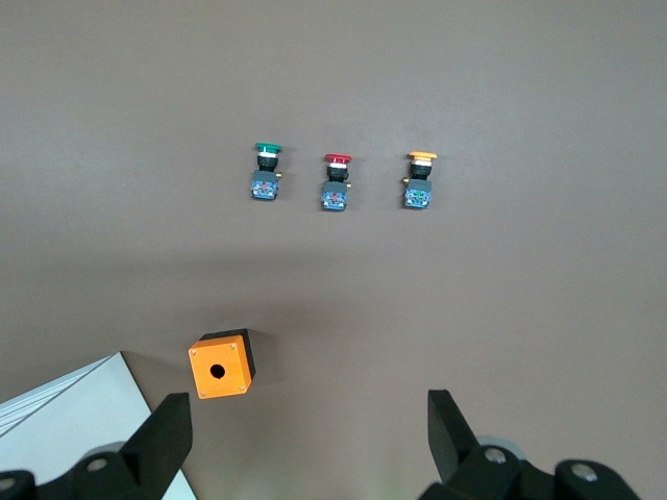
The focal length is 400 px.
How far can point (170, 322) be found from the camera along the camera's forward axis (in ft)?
2.093

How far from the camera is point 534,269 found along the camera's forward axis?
1.992 ft

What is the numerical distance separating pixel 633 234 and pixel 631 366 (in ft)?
0.684

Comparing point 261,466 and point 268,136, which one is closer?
point 268,136

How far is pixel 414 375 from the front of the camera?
25.23 inches

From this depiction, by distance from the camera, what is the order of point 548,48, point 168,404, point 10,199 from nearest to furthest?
1. point 168,404
2. point 548,48
3. point 10,199

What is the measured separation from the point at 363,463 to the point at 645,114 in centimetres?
68.3

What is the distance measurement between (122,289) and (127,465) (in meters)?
0.591

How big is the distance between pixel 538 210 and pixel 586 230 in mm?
79

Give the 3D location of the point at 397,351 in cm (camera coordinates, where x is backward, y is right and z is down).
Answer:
(-63.5, 9.7, 15.8)

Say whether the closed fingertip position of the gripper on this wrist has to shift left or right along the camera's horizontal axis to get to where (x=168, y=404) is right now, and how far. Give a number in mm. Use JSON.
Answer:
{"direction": "left", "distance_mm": 47}

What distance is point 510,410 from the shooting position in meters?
0.645

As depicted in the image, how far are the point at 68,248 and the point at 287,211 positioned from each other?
0.349 m

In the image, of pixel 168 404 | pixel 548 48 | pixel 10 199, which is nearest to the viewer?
pixel 168 404

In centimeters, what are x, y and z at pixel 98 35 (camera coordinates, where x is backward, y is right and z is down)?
(-57.2, -34.0, -31.0)

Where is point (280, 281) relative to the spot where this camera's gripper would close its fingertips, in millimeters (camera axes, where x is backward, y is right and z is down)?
(-459, -74, -13)

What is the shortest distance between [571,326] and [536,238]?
0.153m

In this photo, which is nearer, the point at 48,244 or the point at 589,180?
the point at 589,180

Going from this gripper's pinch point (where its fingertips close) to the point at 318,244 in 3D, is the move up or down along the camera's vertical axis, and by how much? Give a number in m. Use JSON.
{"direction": "up", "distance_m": 0.071}

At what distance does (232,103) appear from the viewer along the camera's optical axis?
1.910ft

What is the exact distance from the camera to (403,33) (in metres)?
0.559

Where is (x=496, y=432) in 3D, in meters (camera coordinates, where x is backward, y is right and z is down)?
(-0.653, 0.262, 0.296)

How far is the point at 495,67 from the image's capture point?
22.13 inches

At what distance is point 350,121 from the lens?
581 millimetres

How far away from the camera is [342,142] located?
0.587 metres

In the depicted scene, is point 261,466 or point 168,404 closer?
point 168,404

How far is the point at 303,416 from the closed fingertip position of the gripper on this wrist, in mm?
539
